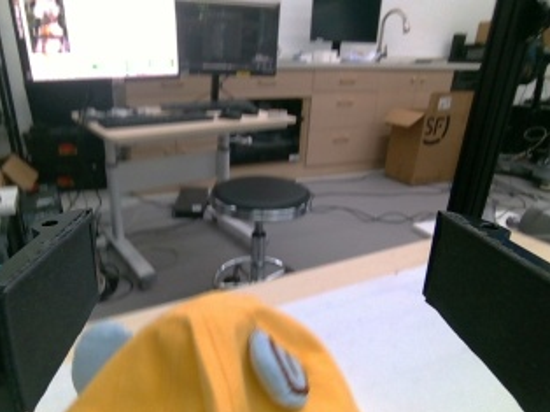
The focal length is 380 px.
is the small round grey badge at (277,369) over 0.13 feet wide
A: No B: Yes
A: No
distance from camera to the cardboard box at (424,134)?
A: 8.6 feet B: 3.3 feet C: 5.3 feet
A: 8.6 feet
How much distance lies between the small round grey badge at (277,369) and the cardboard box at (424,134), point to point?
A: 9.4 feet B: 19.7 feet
A: 9.4 feet
